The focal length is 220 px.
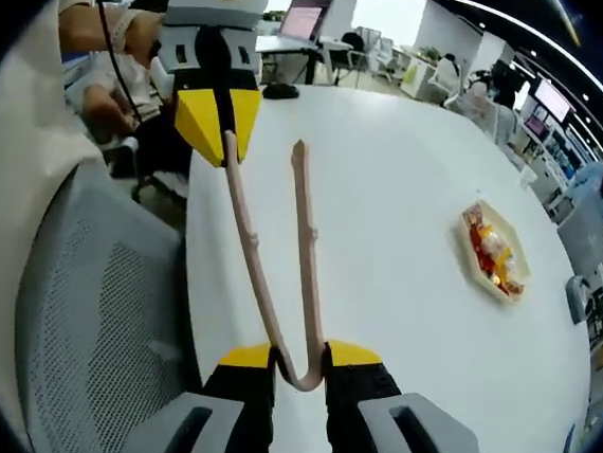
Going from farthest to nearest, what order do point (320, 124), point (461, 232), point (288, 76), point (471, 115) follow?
point (288, 76)
point (471, 115)
point (320, 124)
point (461, 232)

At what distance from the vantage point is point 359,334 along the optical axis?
213 millimetres

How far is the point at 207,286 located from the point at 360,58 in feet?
8.24

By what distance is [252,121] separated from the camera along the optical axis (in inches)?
4.41

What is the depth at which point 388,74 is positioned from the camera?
331.7cm

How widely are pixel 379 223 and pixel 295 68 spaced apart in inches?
97.03

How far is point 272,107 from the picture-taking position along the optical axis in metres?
0.47

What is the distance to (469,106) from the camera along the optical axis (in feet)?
5.26

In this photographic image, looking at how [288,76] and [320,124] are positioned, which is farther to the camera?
[288,76]

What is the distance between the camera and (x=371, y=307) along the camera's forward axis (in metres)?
0.23

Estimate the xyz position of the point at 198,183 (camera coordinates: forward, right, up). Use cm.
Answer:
(30.8, -15.5, 6.6)

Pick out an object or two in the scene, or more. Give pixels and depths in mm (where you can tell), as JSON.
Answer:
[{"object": "table", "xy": [403, 326], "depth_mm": 222}, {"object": "food", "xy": [491, 250], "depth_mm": 264}, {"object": "cream six-sided tray", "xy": [470, 254], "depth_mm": 272}, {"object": "grey mesh chair", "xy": [96, 294]}]

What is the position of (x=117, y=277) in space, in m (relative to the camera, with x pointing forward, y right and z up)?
(0.151, -0.170, -0.045)

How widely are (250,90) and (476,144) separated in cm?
87.4

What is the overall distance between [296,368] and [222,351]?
0.247 ft

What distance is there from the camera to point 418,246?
292 millimetres

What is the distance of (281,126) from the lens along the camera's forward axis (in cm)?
42.3

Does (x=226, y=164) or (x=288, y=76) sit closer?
(x=226, y=164)
